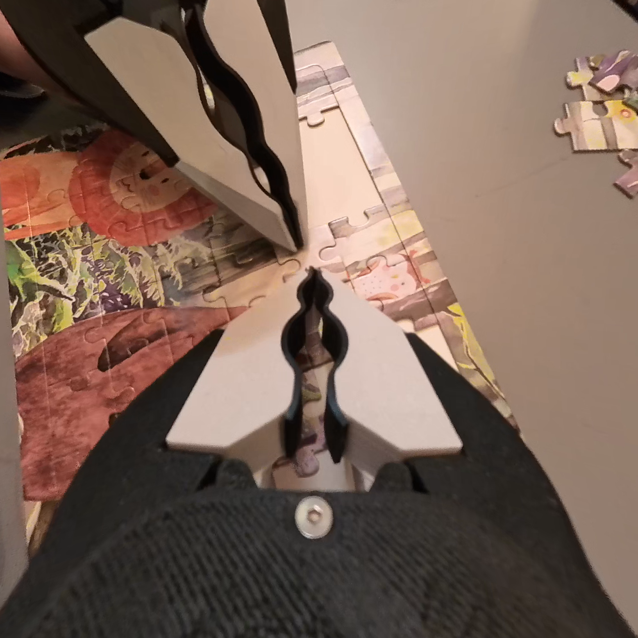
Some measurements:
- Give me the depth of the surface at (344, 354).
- 9.4 centimetres
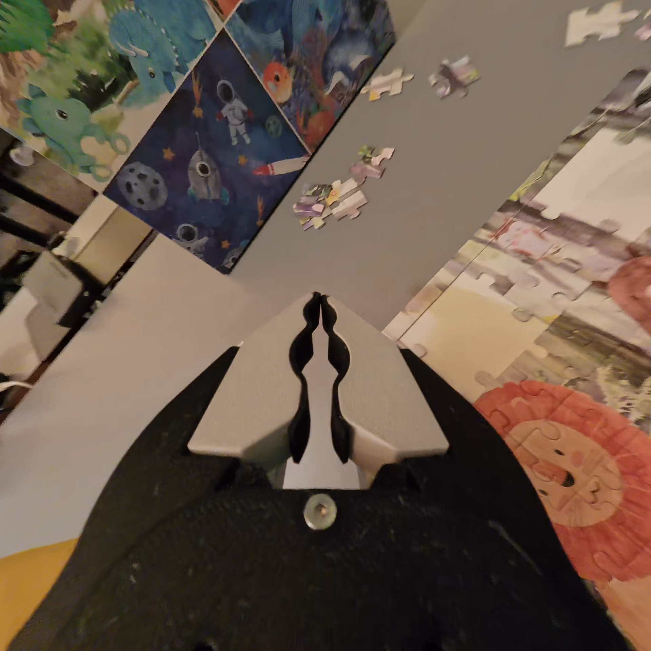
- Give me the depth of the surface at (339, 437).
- 7.7 centimetres
